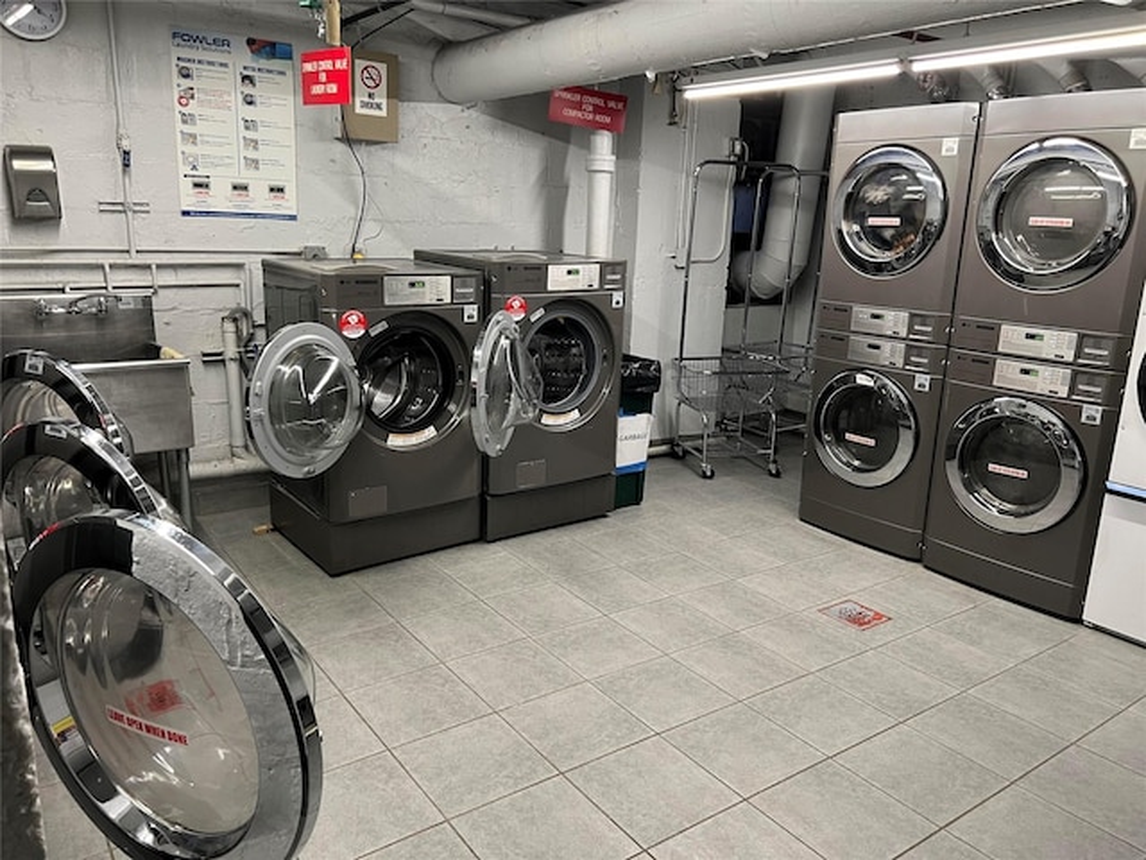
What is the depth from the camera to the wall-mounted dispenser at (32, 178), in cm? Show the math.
Opposite edges: (28, 145), (36, 221)
Actual size across the line of sight ~ 35.6 cm
Apparent size = sqrt((36 - 28)**2 + (221 - 145)**2) = 76 px
Focal length ~ 850 px
Depth = focal length * actual size / apparent size = 850 * 35.6 / 76 = 398.2 cm
